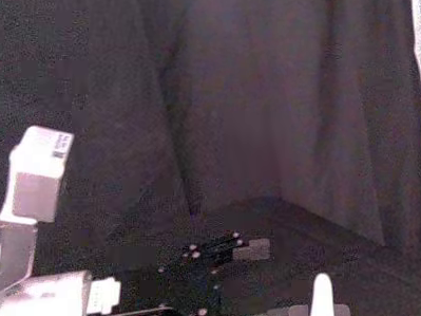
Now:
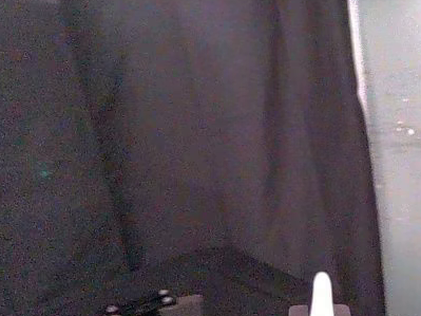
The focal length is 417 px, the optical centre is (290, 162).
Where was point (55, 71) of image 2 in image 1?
[123, 24]
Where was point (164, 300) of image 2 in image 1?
[236, 242]
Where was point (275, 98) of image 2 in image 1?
[330, 53]
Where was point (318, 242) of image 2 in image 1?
[365, 196]
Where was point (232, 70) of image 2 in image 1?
[289, 24]
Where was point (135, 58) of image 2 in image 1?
[196, 11]
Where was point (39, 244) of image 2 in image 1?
[111, 186]
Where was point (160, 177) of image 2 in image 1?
[218, 127]
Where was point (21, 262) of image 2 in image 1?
[96, 201]
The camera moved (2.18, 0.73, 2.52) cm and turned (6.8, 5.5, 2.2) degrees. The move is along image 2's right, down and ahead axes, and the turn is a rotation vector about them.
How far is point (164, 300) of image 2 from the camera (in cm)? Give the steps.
Match in image 1: (236, 242)
Lens distortion: small
With the camera's turn undone = (236, 242) rotated by (-6.8, -5.5, -2.2) degrees = (197, 300)
Parallax in x = 197 − 164 = 33 px
Pixels from centre = 197 − 290 = -93 px
Depth = (focal length × move right − pixels from centre × move ahead) / parallax = (417 × 2.18 − (-93) × 2.52) / 33 = (909.06 − (-234.36)) / 33 = 1143.42 / 33 = 34.6 cm
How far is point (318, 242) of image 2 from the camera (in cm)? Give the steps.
Match in image 1: (365, 196)
Lens distortion: small
With the camera's turn undone = (365, 196) rotated by (-6.8, -5.5, -2.2) degrees = (327, 244)
Parallax in x = 327 − 318 = 9 px, too small to triangulate
Depth by eye ≈ 86.8 cm
